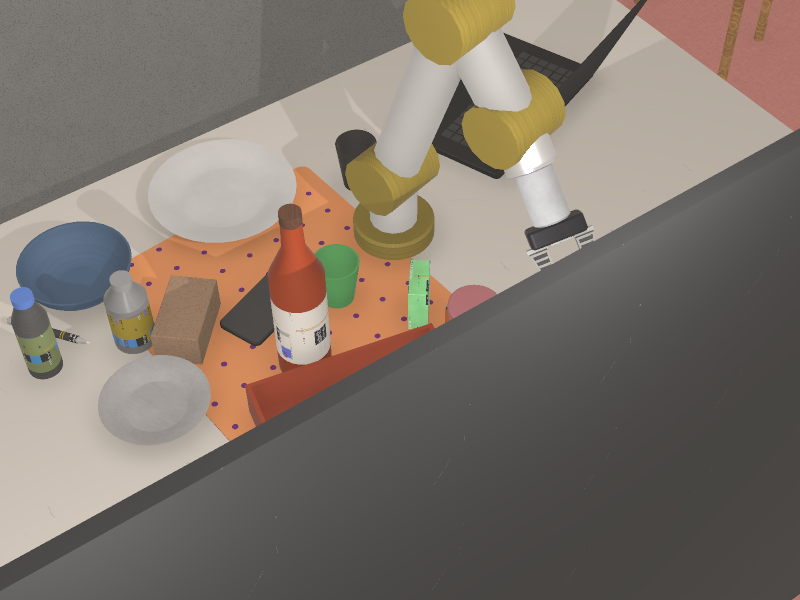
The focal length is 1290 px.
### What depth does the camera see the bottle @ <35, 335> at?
1.77 m.

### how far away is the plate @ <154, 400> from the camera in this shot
Depth: 1.80 m.

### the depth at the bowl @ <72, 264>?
Around 1.97 m.

